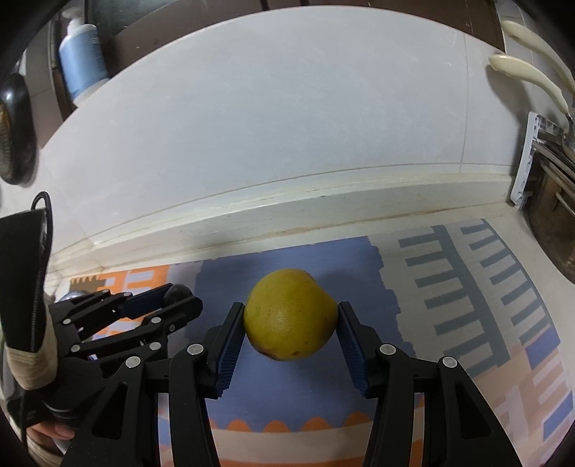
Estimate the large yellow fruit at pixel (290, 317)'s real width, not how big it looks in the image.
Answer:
46 millimeters
